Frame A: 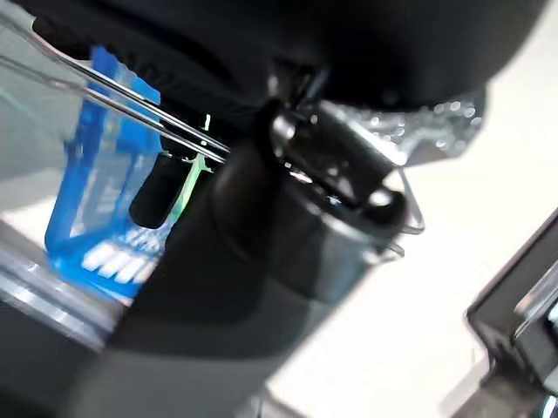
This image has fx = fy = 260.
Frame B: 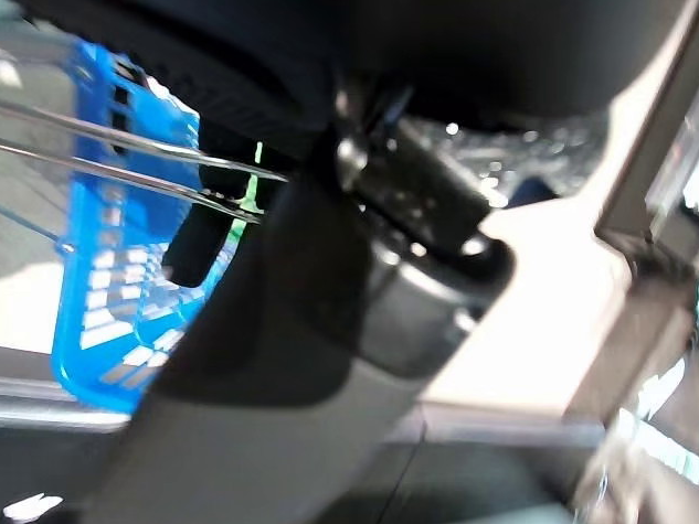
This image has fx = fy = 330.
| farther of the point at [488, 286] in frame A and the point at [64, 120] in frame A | the point at [488, 286] in frame A |
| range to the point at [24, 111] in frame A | 408 mm |
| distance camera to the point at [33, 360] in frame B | 479 mm |
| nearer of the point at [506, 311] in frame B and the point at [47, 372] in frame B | the point at [47, 372] in frame B |
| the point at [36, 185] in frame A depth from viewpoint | 439 mm |
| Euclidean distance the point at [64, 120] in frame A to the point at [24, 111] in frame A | 57 mm |
